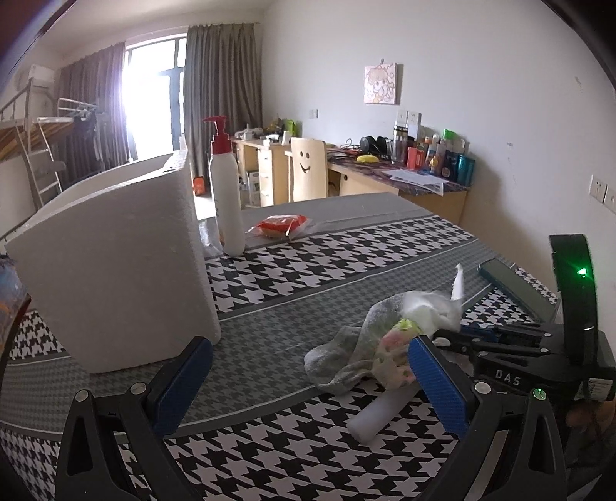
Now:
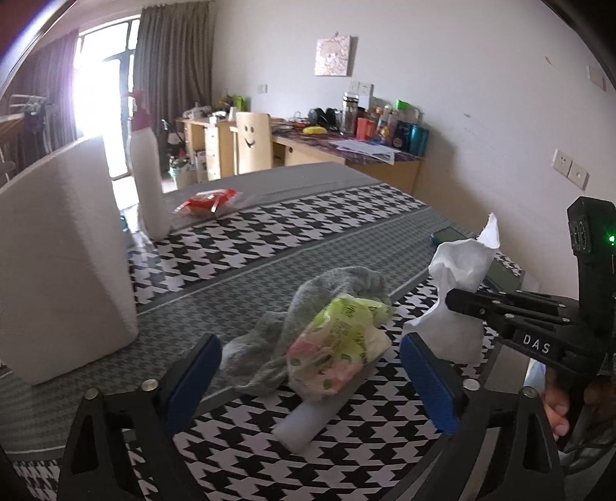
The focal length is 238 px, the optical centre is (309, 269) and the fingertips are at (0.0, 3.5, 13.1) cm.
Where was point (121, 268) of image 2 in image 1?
[206, 278]
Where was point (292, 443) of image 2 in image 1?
[361, 435]
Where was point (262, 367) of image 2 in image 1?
[341, 369]
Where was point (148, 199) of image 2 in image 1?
[228, 218]
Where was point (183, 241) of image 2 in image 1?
[259, 259]
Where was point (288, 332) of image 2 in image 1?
[363, 343]
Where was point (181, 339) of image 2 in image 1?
[264, 345]
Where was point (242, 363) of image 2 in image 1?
[325, 366]
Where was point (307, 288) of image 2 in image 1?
[378, 308]
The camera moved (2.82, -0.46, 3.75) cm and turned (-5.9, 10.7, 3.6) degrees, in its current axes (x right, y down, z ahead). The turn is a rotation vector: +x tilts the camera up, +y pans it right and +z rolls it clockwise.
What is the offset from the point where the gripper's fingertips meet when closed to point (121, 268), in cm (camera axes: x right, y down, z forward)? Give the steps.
Same point in image 1: (206, 278)
Lens distortion: too large to triangulate
Estimated depth ≈ 17.4 cm
Right of the camera ≈ -17.9 cm
Down from the camera ≈ -0.1 cm
Offset = (right, down, depth) − fingertips = (-17.9, -0.1, 17.4) − (0.0, 3.5, 13.1) = (-17.9, -3.6, 4.3) cm
Would the fingertips close on that exact spot? no
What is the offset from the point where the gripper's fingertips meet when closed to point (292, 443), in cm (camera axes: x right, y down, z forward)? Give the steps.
Same point in image 1: (361, 435)
Lens distortion: large, but it has little effect on this depth
Without the rotation = (361, 435) rotated by (5.9, -10.7, -3.6) degrees = (323, 395)
Shift in y = 395 − 443 = -48 px
Pixels from centre = 395 − 269 = 126 px
Depth = (focal length × move down − pixels from centre × move ahead) / shift = (238 × (-0.46) − 126 × 3.75) / (-48) = (-109.48 − 472.5) / (-48) = -581.98 / (-48) = 12.1 cm
Right of the camera ≈ -1.1 cm
Down from the camera ≈ 11.1 cm
Offset = (right, down, depth) − fingertips = (-1.1, 11.1, 12.1) − (0.0, 3.5, 13.1) = (-1.1, 7.6, -1.0) cm
Would the fingertips close on that exact spot? no
